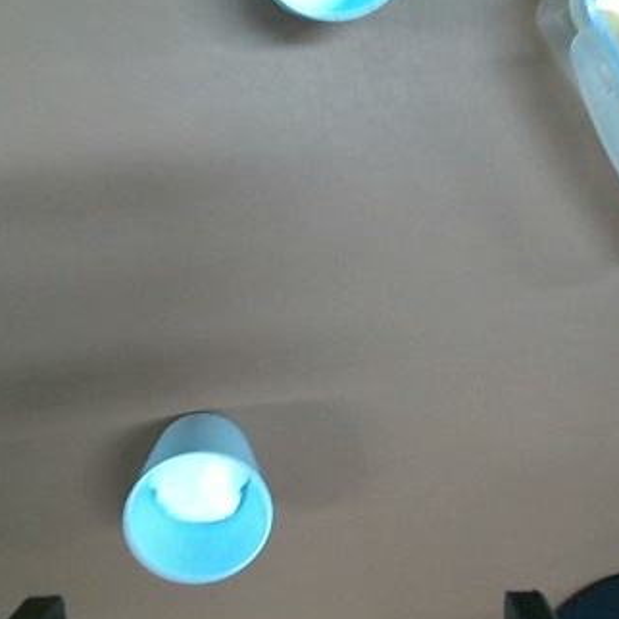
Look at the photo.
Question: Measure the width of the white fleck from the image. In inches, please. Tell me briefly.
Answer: Around 2.1 in across.

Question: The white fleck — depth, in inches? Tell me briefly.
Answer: The depth is 17.4 in.

